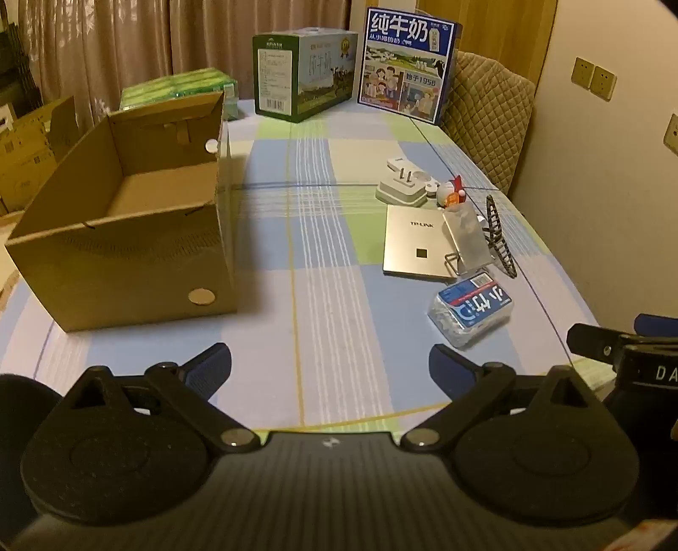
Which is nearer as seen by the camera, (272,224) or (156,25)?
(272,224)

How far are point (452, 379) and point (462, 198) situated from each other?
0.362 m

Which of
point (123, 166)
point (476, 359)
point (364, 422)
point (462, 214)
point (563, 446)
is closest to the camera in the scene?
point (563, 446)

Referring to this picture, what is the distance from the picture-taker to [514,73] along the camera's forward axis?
0.708 m

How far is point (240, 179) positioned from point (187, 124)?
5.25 inches

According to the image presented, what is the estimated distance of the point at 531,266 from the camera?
376 mm

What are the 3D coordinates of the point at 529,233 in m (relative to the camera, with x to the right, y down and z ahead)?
(0.315, -0.056, 0.430)

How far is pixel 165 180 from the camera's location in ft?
1.499

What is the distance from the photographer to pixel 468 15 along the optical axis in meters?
0.609

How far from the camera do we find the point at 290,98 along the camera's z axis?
0.602 meters

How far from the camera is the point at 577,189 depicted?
0.727 m

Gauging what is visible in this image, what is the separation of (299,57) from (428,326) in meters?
0.557

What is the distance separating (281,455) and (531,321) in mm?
355

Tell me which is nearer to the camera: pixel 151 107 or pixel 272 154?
pixel 151 107

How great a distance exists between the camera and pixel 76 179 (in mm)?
299

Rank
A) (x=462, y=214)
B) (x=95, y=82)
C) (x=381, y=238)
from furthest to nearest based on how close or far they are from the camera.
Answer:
(x=95, y=82) > (x=381, y=238) > (x=462, y=214)

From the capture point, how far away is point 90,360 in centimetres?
23.7

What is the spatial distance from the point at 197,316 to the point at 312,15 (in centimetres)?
156.9

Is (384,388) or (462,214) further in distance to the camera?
(462,214)

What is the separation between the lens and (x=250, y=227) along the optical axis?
392 millimetres

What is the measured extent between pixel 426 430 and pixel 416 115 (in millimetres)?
799

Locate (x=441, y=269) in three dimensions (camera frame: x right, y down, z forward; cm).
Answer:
(12.3, 0.1, 33.9)

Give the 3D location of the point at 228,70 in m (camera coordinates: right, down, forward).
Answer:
(-0.528, -1.023, 1.336)
